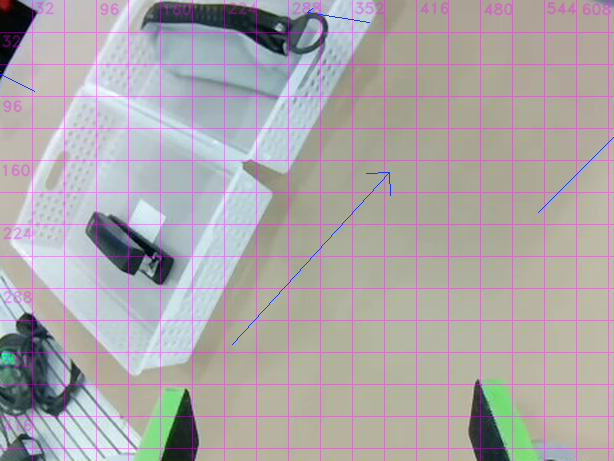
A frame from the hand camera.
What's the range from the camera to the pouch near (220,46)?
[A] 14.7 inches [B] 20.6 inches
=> [B]
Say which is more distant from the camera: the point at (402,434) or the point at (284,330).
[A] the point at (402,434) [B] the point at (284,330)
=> [B]
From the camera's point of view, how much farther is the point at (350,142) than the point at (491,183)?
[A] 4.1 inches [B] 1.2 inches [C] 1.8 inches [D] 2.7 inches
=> [D]
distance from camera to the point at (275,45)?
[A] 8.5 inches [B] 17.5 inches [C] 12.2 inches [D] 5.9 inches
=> [B]
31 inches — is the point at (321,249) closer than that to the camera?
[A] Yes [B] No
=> [A]
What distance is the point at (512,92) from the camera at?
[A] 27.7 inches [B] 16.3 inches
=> [B]
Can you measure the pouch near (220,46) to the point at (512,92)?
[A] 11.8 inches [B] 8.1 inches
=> [A]
